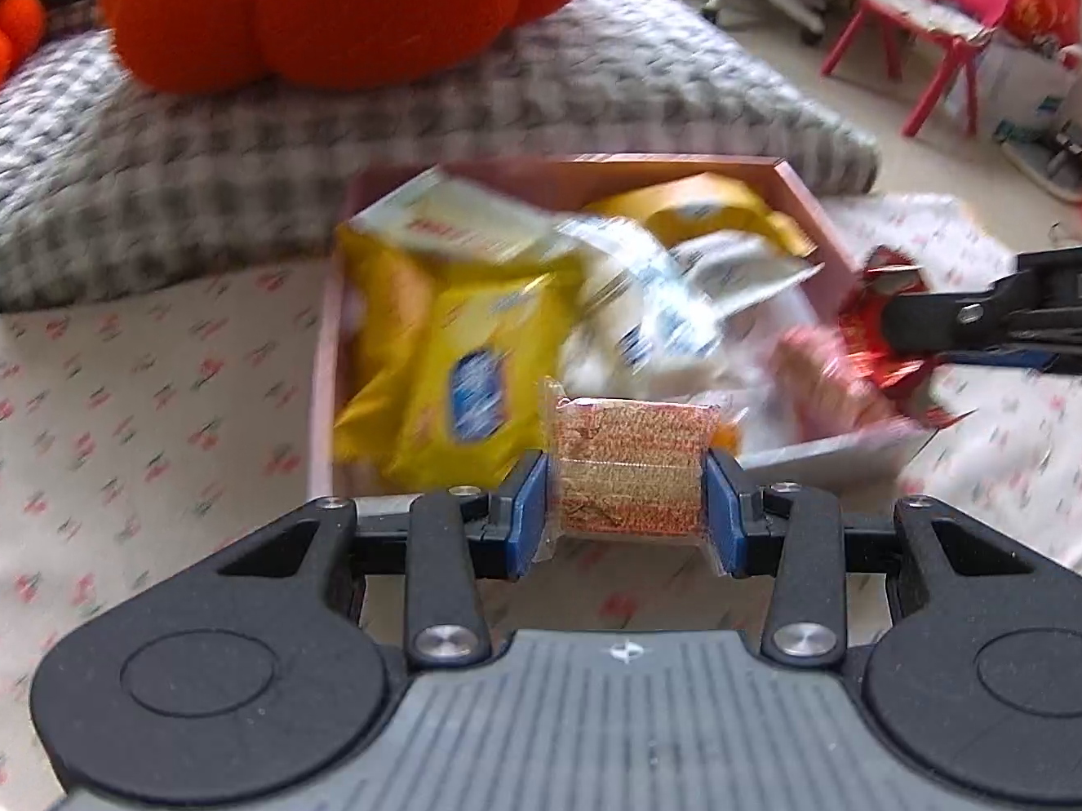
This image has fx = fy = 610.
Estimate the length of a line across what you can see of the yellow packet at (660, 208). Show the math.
Physical size ≈ 11.1 cm
Edge pixels: (591, 204), (790, 217)
Size in pixels = √((790 − 591)² + (217 − 204)²) = 199 px
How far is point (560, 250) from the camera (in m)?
0.237
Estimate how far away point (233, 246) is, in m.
0.287
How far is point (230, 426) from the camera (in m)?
0.232
